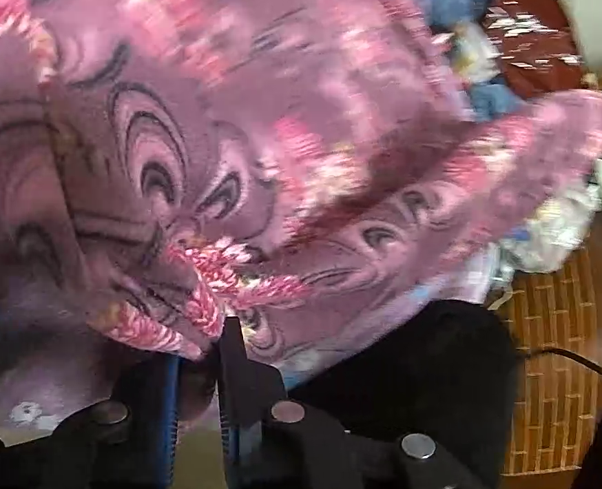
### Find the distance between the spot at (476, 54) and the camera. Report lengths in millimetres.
773

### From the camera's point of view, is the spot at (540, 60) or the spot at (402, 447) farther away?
spot at (540, 60)

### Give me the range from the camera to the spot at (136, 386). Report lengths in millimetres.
76

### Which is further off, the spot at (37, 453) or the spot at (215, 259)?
spot at (215, 259)

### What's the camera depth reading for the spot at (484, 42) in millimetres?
786

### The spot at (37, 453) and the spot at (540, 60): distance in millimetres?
1045

